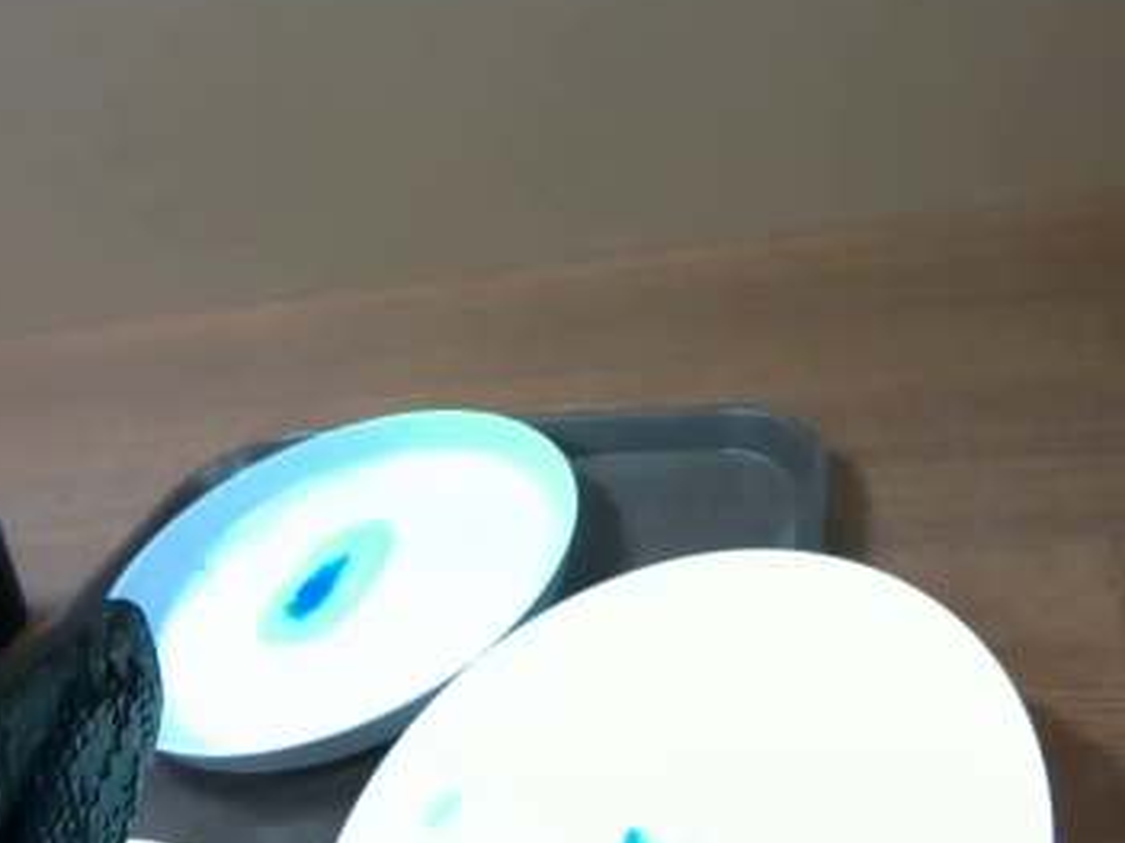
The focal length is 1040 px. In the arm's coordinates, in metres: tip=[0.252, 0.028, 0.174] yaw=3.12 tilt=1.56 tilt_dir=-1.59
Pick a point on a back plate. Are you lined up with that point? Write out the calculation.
Back plate: at (338, 581)
Where the gripper would land if it went straight down: below the image
Offset right in the image ≈ -0.166 m
Offset up in the image ≈ 0.248 m
Image right, in the arm's axes = (cos(yaw), sin(yaw)) = (cos(3.12), sin(3.12)) = (-1.000, 0.022)
Image up, in the arm's axes = (-sin(yaw), cos(yaw)) = (-0.022, -1.000)
Move = offset right * image right + offset up * image up = -0.166 * (-1.000, 0.022) + 0.248 * (-0.022, -1.000) = (0.161, -0.252) m
New position = tip + move = (0.252, 0.028) + (0.161, -0.252) = (0.413, -0.224) m
Length of the move = sqrt(0.161^2 + (-0.252)^2) = 0.299 m
Lined up (within 0.02 m)? 0.299 >= 0.02, so no
